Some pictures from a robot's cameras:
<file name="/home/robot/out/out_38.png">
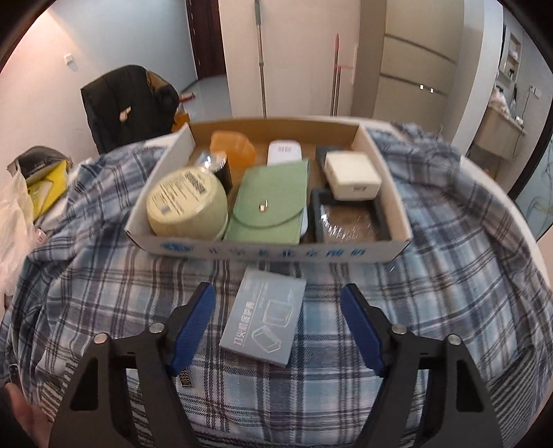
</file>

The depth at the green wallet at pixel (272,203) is 184 mm.
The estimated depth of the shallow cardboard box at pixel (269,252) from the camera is 160 mm.
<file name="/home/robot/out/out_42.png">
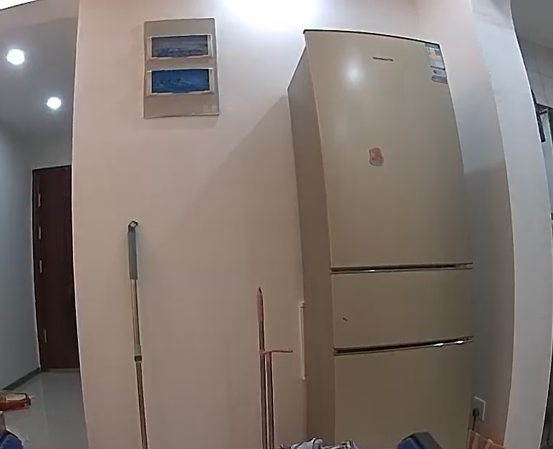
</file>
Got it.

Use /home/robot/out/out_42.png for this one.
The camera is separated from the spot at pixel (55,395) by 3126 mm.
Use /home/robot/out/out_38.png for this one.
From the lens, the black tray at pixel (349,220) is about 196 mm away.
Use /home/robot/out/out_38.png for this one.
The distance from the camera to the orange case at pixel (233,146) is 203 mm.
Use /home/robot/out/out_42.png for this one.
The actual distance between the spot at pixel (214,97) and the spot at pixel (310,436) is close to 1489 mm.
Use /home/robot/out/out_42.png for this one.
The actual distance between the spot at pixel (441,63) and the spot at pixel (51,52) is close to 2350 mm.
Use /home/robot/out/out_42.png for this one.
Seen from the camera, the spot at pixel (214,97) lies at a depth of 1872 mm.
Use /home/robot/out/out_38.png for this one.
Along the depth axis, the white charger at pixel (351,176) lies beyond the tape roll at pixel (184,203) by 25 mm.
